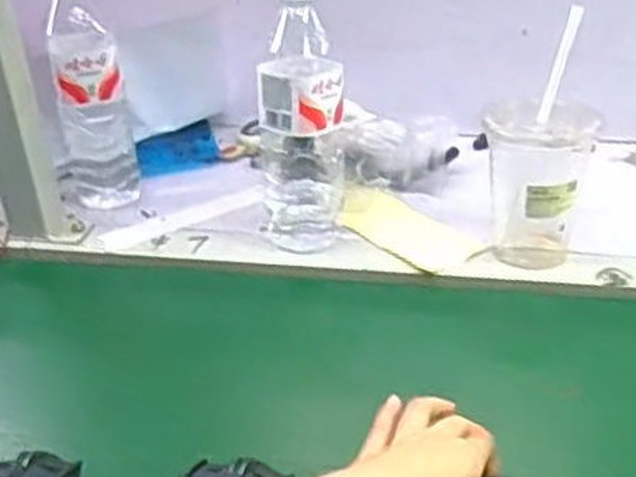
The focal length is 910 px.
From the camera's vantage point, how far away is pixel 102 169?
861 millimetres

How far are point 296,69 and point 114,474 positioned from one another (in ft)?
1.123

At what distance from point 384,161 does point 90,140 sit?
0.908 feet

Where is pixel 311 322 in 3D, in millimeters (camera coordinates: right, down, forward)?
(-5, 73, 773)

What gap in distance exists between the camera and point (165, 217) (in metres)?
0.858

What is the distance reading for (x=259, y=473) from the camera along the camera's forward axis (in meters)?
0.533

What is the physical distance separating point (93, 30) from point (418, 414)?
490 millimetres

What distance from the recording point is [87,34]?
0.821m

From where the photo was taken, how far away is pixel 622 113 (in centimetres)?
92.9

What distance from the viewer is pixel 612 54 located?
91.1cm

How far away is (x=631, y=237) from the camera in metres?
0.768

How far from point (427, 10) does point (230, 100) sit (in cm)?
22.6

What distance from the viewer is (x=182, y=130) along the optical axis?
1.017 metres

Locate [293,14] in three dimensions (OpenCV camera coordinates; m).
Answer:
(-0.018, -0.171, 0.719)

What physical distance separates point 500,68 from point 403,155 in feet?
0.537

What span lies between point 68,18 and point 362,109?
11.83 inches

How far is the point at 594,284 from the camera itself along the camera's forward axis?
73.3 centimetres

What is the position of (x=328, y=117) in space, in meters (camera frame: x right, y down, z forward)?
(0.009, -0.096, 0.743)
